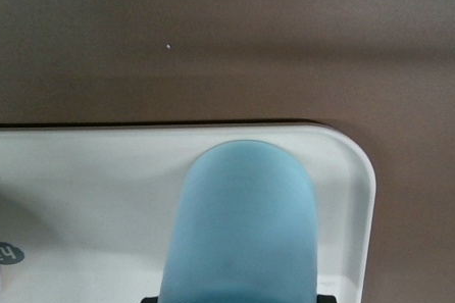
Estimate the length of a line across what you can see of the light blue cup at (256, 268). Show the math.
Actual size ≈ 5.6 cm
Edge pixels: (164, 268), (316, 268)
Apparent size = 316 − 164 = 152 px
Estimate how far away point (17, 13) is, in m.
0.163
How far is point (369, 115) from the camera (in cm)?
18.4
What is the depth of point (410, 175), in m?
0.199
